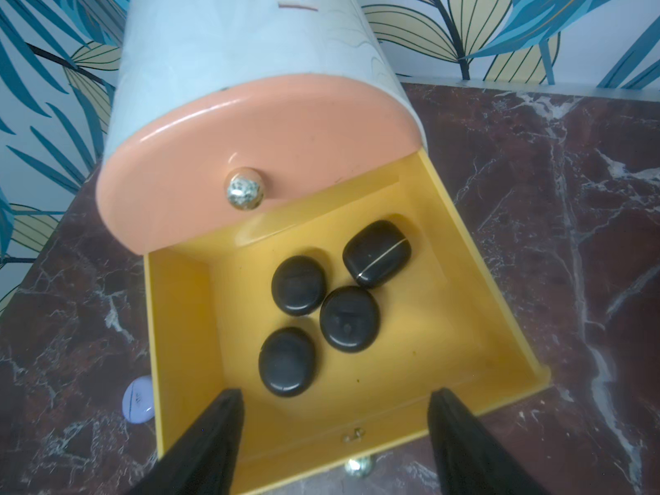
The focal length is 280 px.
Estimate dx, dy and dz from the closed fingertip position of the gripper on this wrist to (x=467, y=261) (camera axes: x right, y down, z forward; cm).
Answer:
(8.3, -4.1, 7.4)

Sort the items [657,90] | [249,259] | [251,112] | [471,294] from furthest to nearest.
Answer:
[657,90] → [249,259] → [471,294] → [251,112]

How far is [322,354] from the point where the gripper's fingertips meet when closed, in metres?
0.138

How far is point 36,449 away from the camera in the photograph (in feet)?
1.231

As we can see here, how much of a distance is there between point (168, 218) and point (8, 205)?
0.559 m

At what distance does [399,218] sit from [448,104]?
0.806ft

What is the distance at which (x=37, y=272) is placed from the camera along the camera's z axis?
48.3 centimetres

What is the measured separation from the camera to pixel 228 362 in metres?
0.246

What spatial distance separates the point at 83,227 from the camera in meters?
0.491

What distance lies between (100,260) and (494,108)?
0.634 meters

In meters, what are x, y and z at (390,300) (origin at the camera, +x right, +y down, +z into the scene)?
(0.050, 0.040, 0.229)

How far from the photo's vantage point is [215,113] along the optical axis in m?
0.128

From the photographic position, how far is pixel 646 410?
245 mm

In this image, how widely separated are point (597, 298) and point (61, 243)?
2.535ft

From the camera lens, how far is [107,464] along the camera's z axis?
1.134 feet

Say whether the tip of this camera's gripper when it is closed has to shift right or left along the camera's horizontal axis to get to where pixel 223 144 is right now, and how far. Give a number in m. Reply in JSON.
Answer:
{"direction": "left", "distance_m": 0.056}

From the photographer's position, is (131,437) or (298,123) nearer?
(298,123)

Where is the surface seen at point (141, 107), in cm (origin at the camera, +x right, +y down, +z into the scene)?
(-9.4, -6.6, 13.9)

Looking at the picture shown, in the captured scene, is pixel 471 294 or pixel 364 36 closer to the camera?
pixel 364 36

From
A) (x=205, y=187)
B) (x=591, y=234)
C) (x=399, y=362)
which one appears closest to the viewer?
(x=205, y=187)

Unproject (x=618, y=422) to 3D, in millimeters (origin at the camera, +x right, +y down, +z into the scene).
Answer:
(257, 145, 246)

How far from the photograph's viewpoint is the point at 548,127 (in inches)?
13.68

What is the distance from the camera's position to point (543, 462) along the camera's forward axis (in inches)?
9.85

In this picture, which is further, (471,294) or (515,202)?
(515,202)

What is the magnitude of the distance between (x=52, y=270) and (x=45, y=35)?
0.384 meters

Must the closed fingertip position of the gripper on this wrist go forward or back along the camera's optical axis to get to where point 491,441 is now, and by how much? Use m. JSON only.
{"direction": "back", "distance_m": 0.027}

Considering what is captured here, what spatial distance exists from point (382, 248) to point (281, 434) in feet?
0.514
